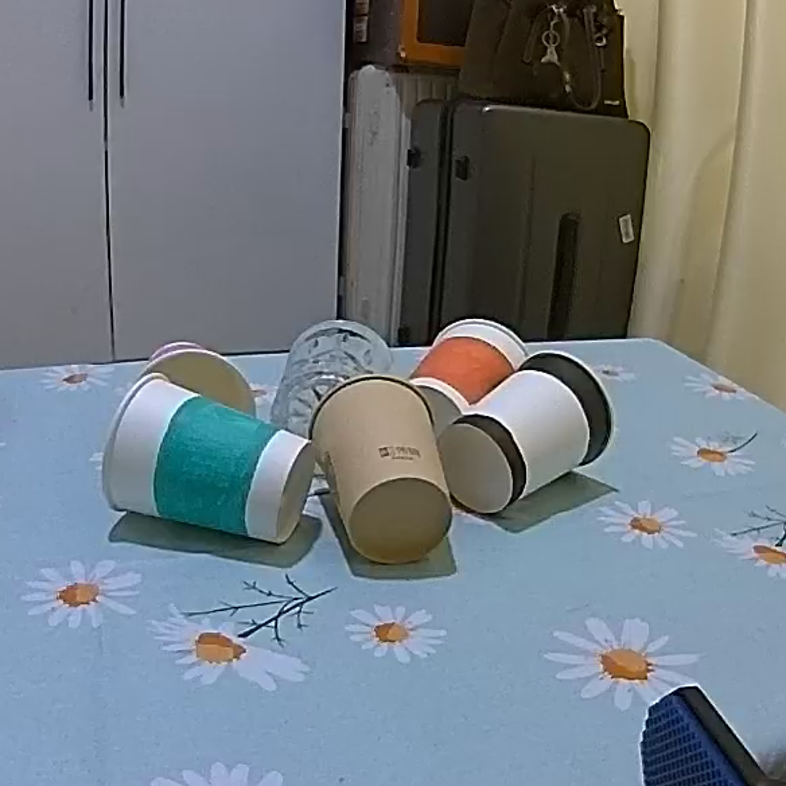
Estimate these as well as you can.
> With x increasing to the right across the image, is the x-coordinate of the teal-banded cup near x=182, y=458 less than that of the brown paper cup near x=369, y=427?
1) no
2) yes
2
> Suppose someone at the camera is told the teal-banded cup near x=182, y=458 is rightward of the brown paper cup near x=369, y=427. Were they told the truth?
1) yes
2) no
2
